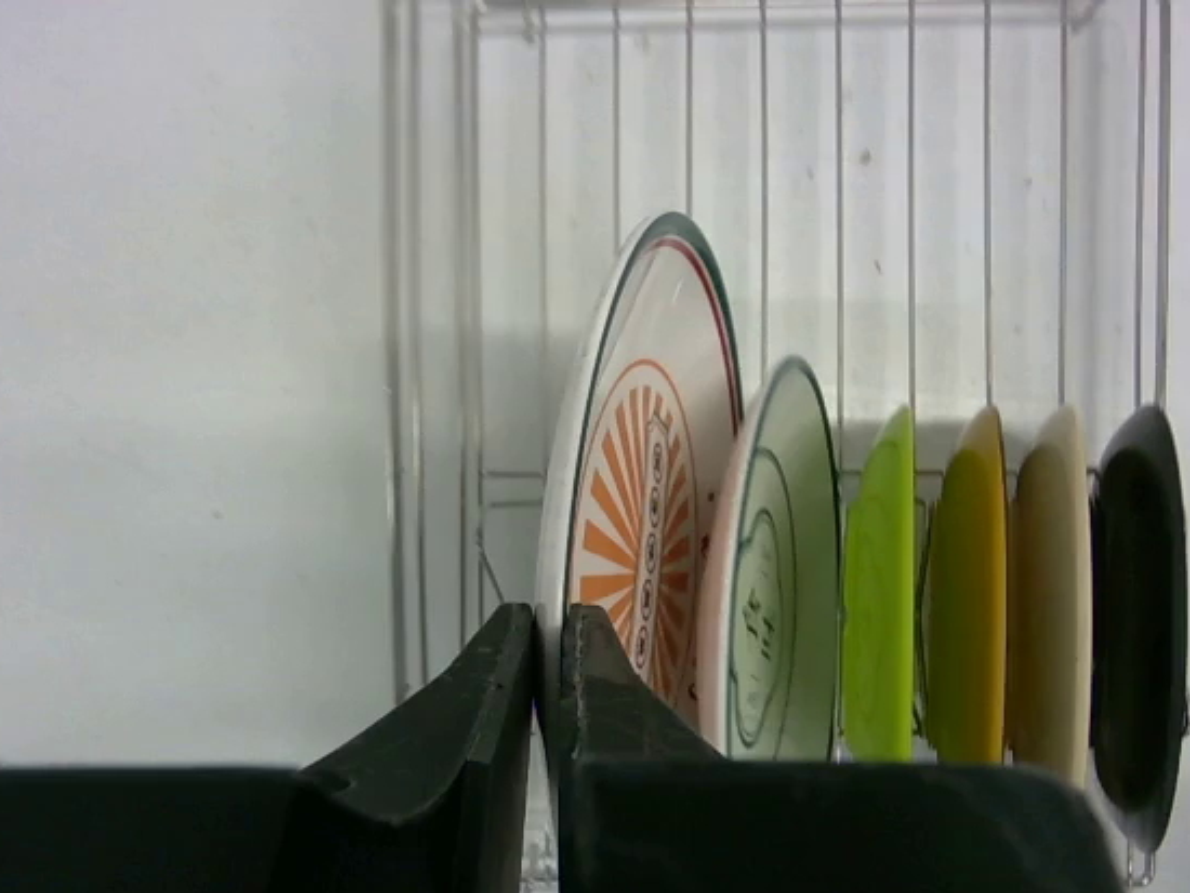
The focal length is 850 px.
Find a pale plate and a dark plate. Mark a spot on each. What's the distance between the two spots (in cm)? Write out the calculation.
Pale plate: at (652, 398), depth: about 17.9 cm
Dark plate: at (1139, 502), depth: about 24.8 cm
Difference in the image plane: about 15.2 cm
Depth difference = 24.8 - 17.9 = 6.9 cm
Total distance = sqrt(difference in the image plane^2 + depth difference^2) = sqrt(15.2^2 + 6.9^2) = 16.7 cm
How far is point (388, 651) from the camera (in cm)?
37.4
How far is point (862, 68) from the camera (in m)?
0.353
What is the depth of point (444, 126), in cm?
36.3
